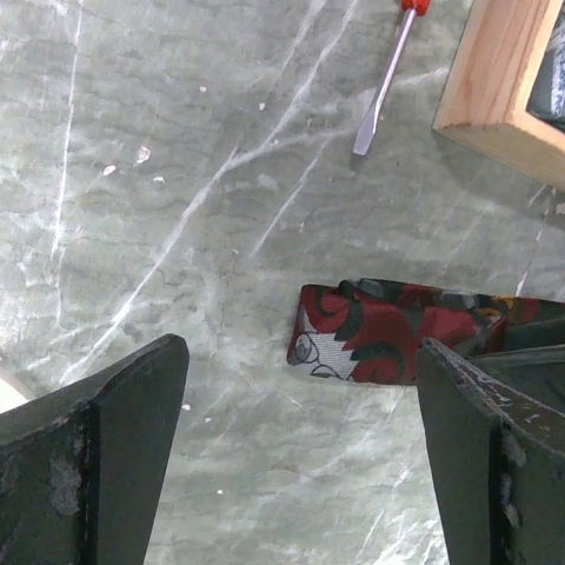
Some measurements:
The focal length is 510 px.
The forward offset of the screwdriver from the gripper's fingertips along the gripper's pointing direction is 91mm.
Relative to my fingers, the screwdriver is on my right.
